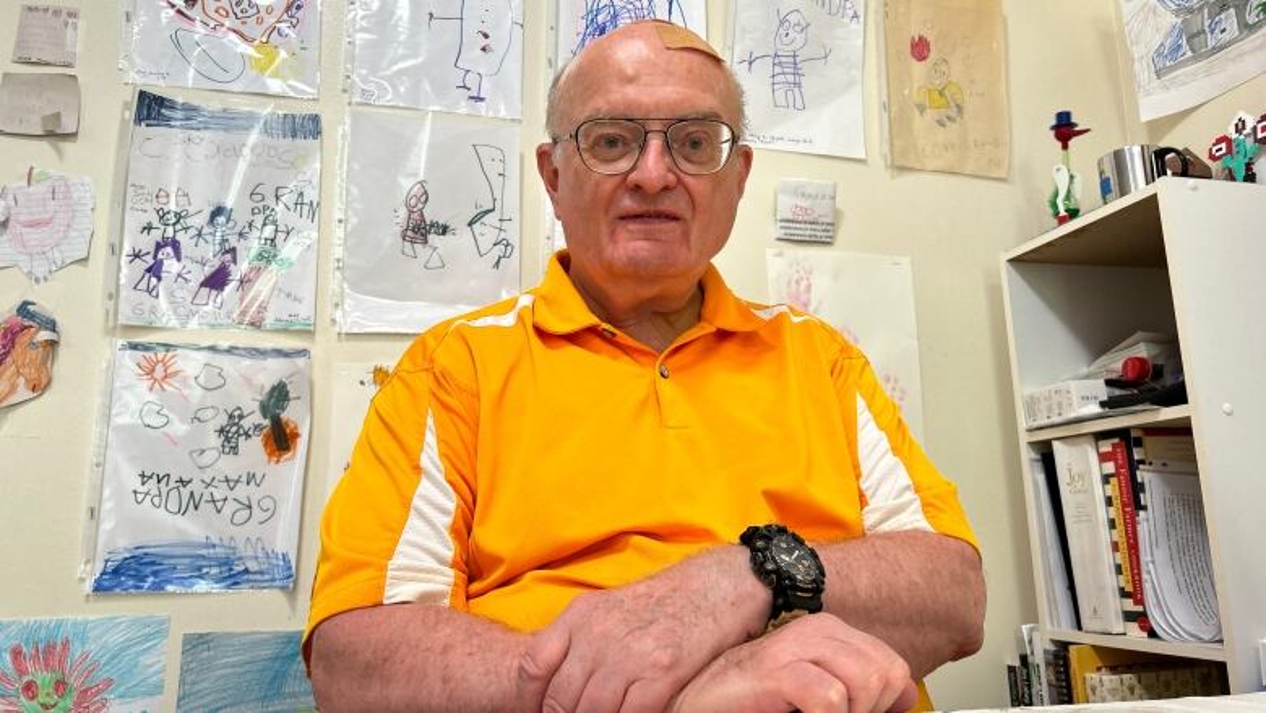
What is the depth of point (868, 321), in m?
1.397
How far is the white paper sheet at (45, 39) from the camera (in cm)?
117.8
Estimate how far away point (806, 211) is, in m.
1.401
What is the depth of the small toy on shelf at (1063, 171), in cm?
133.9
